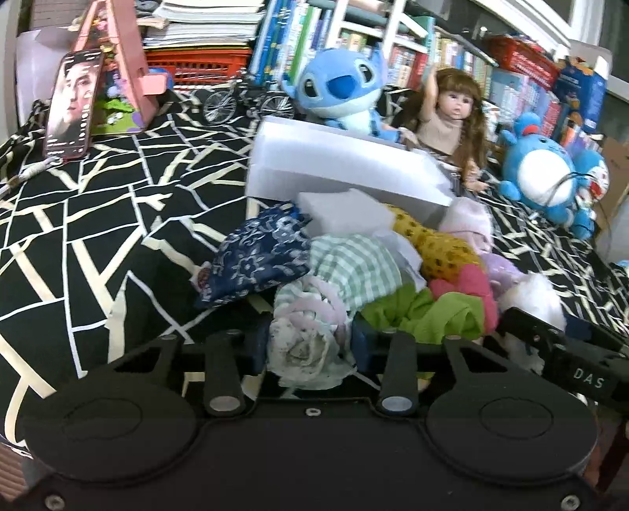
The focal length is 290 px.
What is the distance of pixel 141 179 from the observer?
10.69 inches

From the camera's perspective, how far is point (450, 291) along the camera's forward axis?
0.157 meters

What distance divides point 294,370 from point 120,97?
18.30 inches

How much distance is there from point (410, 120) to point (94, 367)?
0.640 metres

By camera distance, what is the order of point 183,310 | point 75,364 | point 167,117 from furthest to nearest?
point 167,117, point 183,310, point 75,364

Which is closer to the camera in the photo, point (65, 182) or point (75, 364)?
point (75, 364)

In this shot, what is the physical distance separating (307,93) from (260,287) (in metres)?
0.401

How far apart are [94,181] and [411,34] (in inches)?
25.04

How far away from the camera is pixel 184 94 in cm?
44.8

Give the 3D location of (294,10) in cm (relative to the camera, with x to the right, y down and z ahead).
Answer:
(-3.3, -44.1, 41.3)

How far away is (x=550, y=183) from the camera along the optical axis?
477 millimetres

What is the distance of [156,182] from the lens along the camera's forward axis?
0.895 ft

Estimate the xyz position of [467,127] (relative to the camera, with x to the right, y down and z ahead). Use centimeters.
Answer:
(31.2, -24.1, 49.6)

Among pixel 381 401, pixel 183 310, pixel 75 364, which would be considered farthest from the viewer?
pixel 183 310

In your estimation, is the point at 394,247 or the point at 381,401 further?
the point at 394,247

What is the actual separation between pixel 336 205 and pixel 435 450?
19.3 cm

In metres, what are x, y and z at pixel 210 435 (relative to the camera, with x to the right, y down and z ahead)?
(-0.021, 0.038, 0.048)

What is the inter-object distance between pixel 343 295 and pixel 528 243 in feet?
1.393

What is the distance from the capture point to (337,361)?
12.9cm

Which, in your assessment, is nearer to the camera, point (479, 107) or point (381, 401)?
point (381, 401)

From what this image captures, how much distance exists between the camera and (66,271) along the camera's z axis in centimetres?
15.9

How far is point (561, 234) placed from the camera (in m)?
0.493

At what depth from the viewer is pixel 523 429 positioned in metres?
0.041
